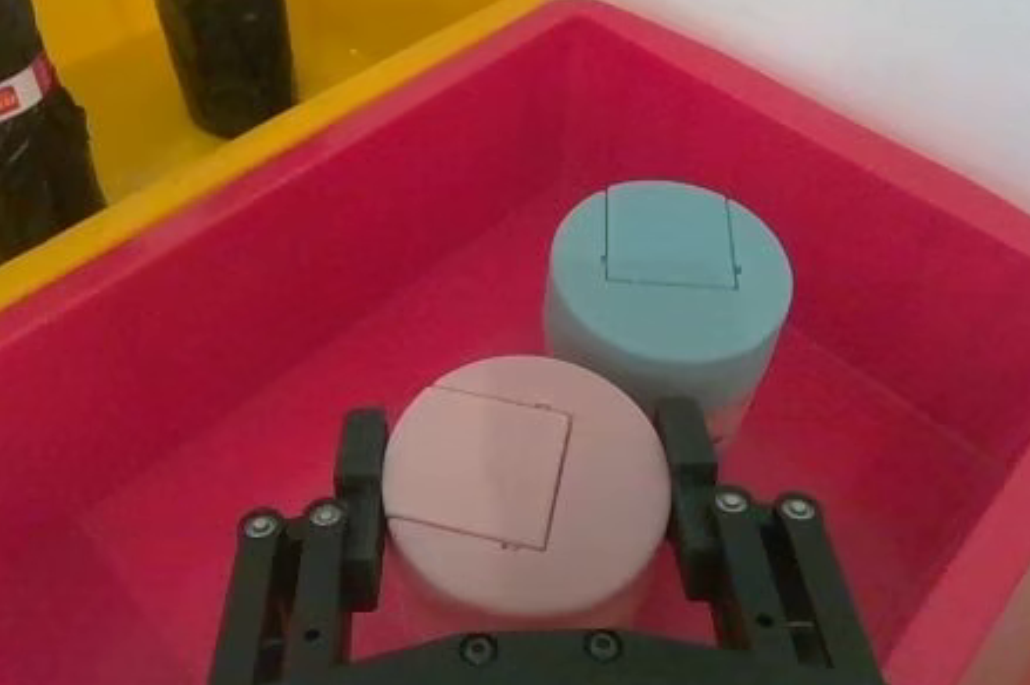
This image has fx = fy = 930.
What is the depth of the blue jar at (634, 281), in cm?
18.4
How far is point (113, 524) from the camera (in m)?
0.23
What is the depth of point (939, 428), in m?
0.25
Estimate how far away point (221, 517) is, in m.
0.24
